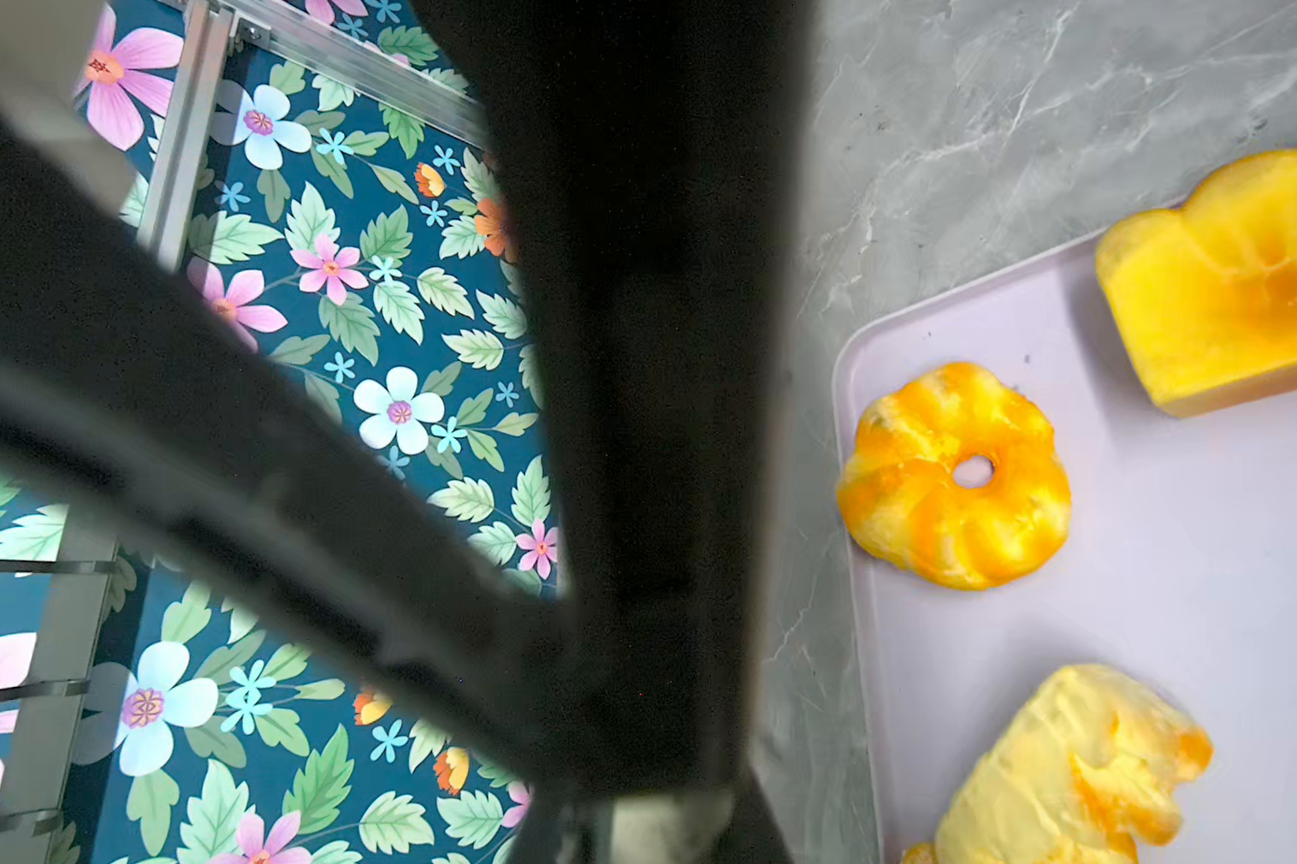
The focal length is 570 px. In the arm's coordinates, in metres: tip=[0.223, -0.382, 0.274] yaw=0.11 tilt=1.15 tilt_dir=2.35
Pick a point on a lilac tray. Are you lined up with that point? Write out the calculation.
Lilac tray: at (1276, 568)
Going straight down, the gripper lands at: (1128, 666)
Gap right in the image ~ 0.047 m
Gap up in the image ~ 0.033 m
Image right, in the arm's axes = (cos(yaw), sin(yaw)) = (cos(0.11), sin(0.11)) = (0.994, 0.110)
Image up, in the arm's axes = (-sin(yaw), cos(yaw)) = (-0.110, 0.994)
Move = gap right * image right + gap up * image up = 0.047 * (0.994, 0.110) + 0.033 * (-0.110, 0.994) = (0.043, 0.038) m
Goal = tip + move = (0.223, -0.382) + (0.043, 0.038) = (0.266, -0.344) m
Distance to move = sqrt(0.043**2 + 0.038**2) = 0.057 m
Lined up (within 0.02 m)? 0.057 >= 0.02, so no
